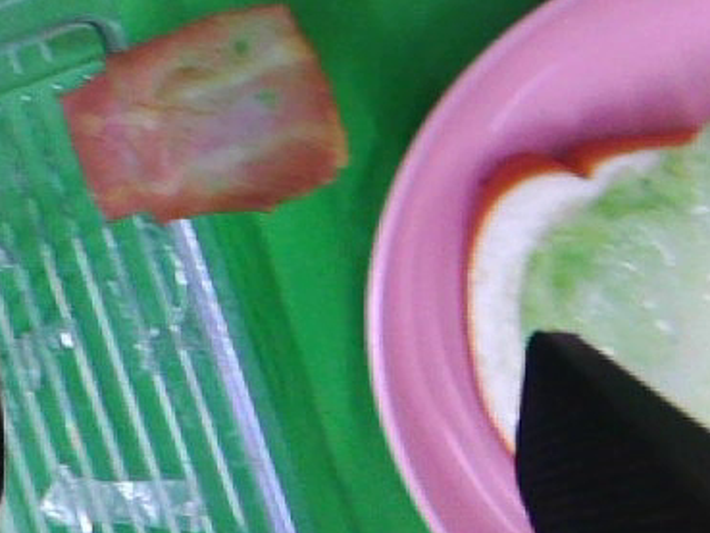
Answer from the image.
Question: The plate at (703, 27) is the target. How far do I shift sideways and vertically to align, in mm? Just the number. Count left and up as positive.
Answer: -120, 14

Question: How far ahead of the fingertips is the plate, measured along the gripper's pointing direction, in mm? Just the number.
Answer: 145

